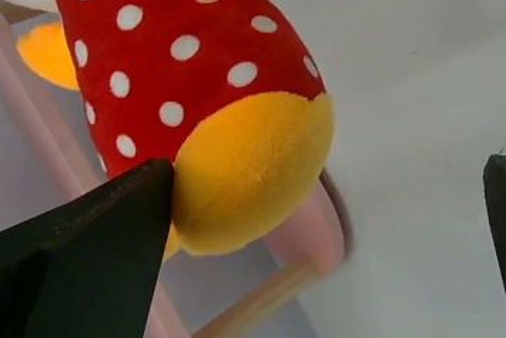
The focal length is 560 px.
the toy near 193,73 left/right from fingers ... 0.038 m to the left
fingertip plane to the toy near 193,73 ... 0.024 m
